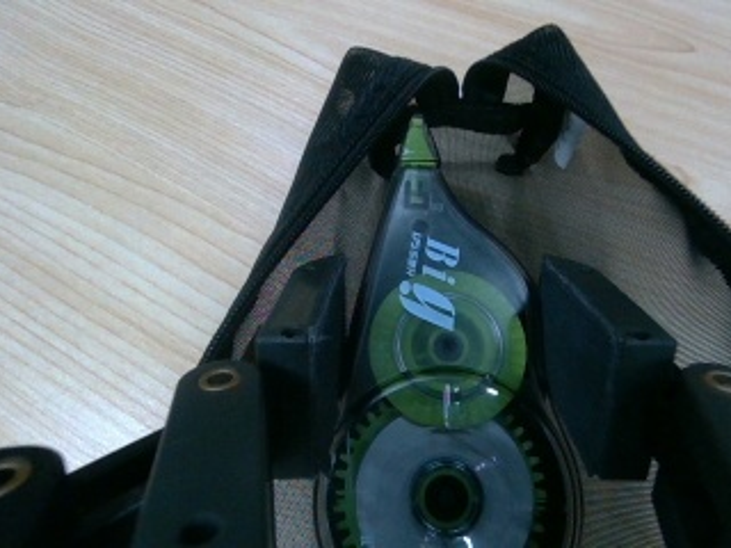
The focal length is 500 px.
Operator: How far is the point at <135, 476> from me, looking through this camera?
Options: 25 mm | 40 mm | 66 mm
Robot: 66 mm
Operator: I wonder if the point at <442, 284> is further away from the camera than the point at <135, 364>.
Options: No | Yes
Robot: No
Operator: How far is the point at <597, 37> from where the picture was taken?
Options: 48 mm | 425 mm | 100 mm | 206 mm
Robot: 206 mm
